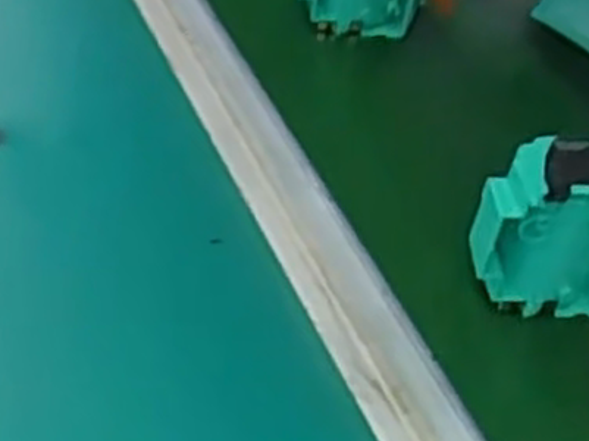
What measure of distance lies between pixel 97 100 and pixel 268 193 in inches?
3.77

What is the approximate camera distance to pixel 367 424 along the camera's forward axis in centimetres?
42.4

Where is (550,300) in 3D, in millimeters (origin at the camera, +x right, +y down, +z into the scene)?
(108, 33, 483)

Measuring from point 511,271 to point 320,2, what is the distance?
0.22 m

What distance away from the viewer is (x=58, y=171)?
50.5cm

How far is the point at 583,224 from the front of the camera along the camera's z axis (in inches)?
17.78

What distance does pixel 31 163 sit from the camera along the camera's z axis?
506mm

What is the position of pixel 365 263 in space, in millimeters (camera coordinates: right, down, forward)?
(31, 19, 495)

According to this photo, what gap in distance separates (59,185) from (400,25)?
23.6 centimetres

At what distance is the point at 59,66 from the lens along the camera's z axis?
535 millimetres

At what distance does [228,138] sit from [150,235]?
0.07m

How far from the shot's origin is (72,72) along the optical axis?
20.96 inches

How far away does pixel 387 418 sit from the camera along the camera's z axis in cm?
42.6

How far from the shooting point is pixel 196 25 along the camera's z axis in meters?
0.60

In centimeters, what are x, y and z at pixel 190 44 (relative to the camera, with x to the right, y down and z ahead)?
(-5.5, -9.3, 57.8)

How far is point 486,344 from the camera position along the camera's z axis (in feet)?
1.62

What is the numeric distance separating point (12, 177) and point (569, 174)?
24.4cm

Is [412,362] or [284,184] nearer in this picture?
[412,362]
